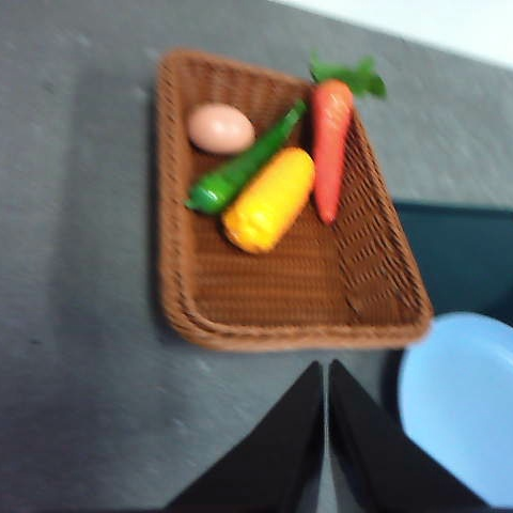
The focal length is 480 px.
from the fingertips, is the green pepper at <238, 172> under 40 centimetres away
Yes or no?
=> Yes.
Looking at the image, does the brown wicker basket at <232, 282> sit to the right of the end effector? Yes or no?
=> No.
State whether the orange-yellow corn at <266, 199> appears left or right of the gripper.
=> Left.
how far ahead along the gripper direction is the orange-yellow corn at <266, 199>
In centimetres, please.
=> About 26.6 centimetres.
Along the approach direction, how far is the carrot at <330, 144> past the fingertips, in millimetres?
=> About 366 millimetres.
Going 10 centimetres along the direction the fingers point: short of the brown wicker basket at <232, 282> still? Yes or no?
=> Yes.
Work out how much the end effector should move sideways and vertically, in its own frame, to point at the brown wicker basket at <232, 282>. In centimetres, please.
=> 7.5 centimetres to the left, then 8.1 centimetres down.
